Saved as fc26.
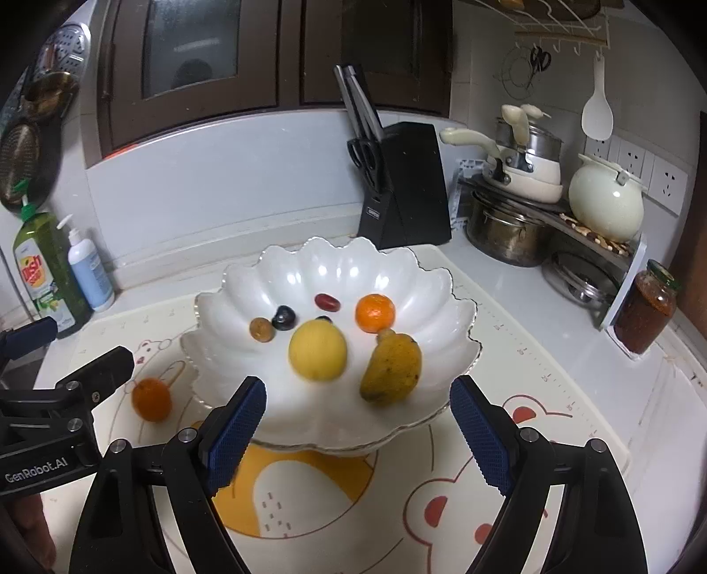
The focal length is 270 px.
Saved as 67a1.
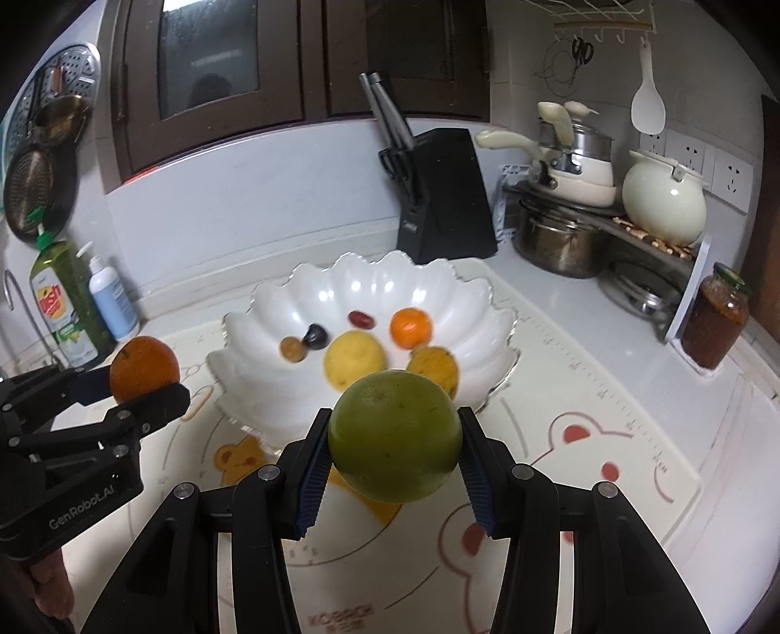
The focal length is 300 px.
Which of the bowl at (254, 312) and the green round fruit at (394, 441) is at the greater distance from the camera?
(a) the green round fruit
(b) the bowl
b
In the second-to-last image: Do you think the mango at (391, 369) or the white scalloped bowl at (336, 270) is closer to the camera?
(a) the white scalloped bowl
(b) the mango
b
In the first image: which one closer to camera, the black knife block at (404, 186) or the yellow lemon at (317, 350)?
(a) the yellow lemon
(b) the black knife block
a
